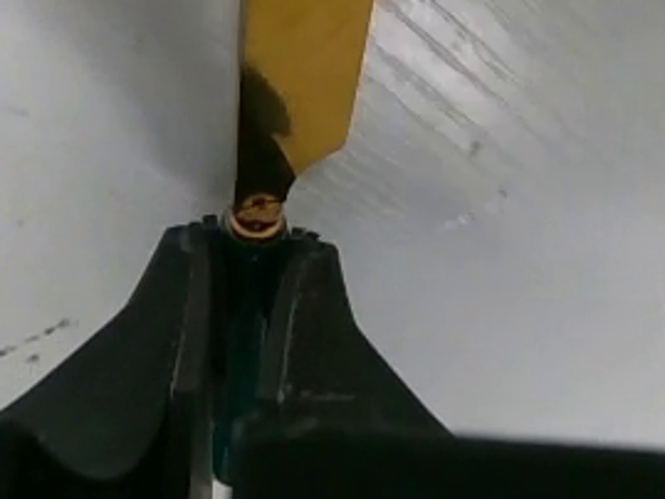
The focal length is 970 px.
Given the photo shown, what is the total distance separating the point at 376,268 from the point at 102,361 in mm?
83

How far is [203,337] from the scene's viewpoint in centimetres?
10.4

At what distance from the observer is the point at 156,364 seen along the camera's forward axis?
0.310ft

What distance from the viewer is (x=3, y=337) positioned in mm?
186

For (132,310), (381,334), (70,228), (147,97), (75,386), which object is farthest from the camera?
(381,334)

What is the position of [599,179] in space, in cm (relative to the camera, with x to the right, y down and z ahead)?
(4.2, -1.1, 15.6)

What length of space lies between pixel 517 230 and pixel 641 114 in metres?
0.030

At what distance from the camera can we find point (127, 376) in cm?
9.1

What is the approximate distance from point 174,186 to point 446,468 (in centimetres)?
12.4

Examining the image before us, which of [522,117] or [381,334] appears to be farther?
[381,334]

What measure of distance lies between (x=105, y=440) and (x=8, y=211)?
9.3cm

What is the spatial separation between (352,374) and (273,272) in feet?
0.145

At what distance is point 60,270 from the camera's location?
170 millimetres

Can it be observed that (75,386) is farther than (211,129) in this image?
No

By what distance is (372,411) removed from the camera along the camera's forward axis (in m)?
0.084

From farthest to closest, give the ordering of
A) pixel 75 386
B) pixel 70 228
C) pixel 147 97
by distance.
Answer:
pixel 70 228
pixel 147 97
pixel 75 386

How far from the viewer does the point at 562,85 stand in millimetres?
140

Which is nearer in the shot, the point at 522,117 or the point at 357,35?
the point at 357,35

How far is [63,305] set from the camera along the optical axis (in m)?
0.179

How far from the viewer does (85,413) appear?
82 millimetres

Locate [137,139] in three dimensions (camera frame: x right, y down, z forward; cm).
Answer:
(-3.0, -1.7, 14.5)

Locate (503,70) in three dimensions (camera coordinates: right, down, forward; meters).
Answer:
(0.024, -0.025, 0.137)

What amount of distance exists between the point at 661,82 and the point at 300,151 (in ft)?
0.173
